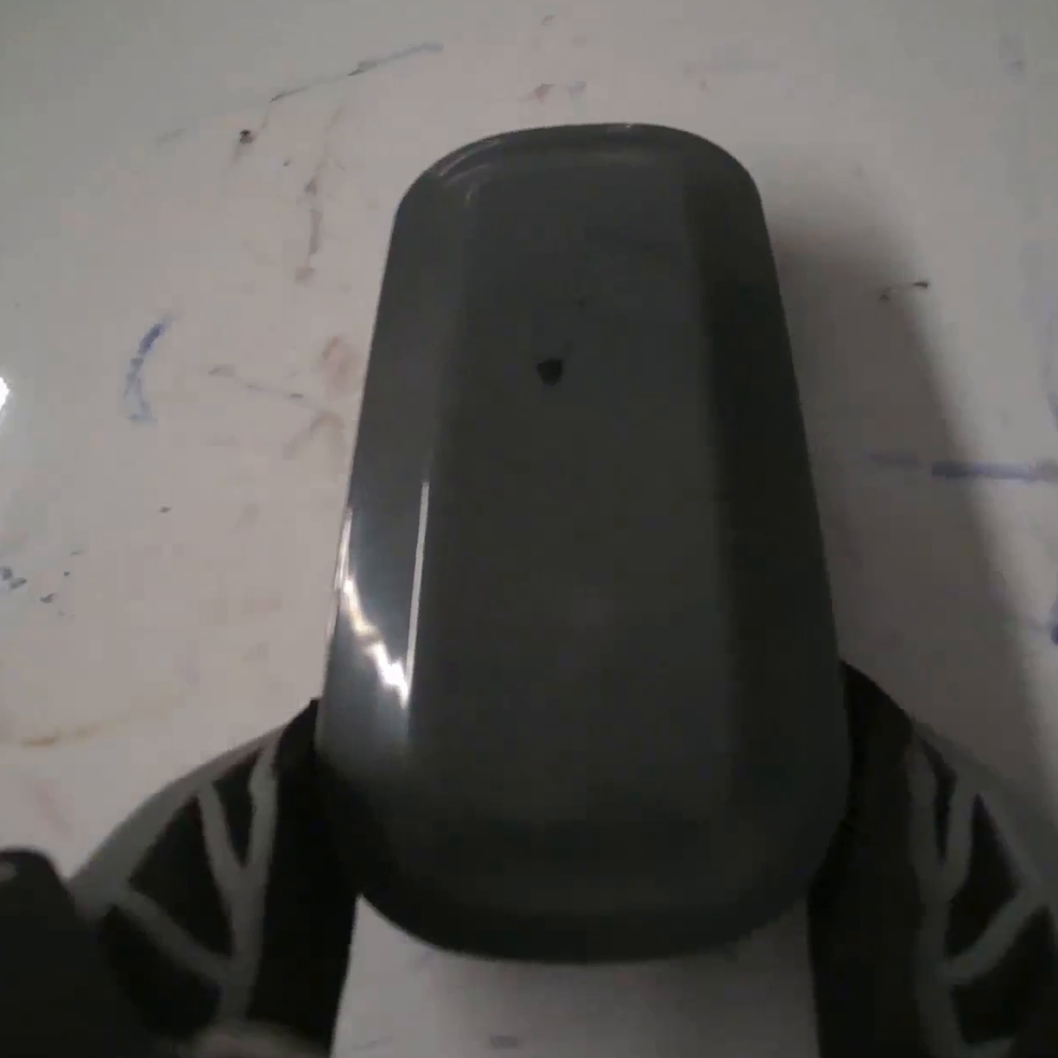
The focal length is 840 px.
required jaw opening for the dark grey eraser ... 6 cm
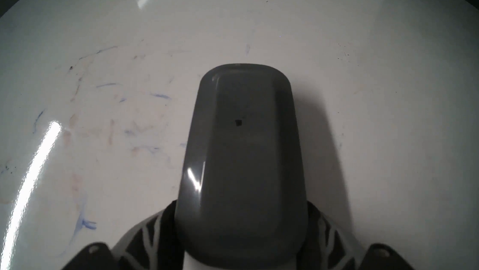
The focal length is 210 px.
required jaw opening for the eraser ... 6 cm
